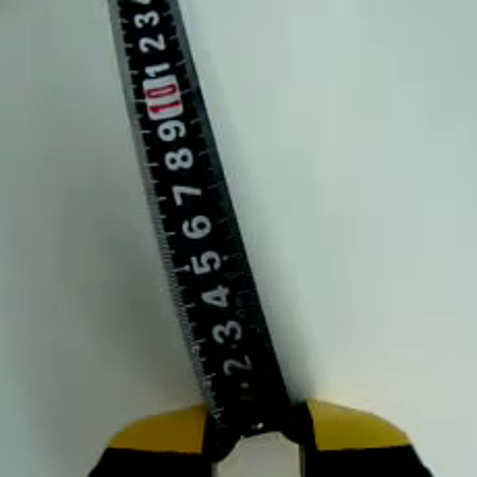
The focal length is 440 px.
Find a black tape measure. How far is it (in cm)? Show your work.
Position in the image: (212, 287)
Edges: (142, 157), (212, 137)
Size in the image = sqrt((212 - 142)**2 + (157 - 137)**2) = 73 px
Real size ~ 2.0 cm
Distance = focal length * real size / size in the image = 440 * 2.0 / 73 = 12.1 cm
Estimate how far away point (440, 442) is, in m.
0.122
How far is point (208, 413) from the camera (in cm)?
10.3
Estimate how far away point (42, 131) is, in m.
0.142
